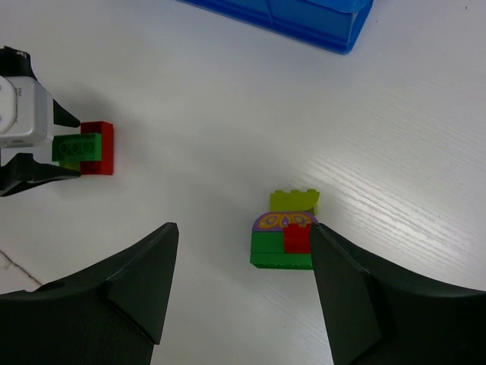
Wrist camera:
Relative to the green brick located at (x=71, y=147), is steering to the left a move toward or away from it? Toward
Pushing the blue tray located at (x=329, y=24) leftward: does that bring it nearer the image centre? Yes
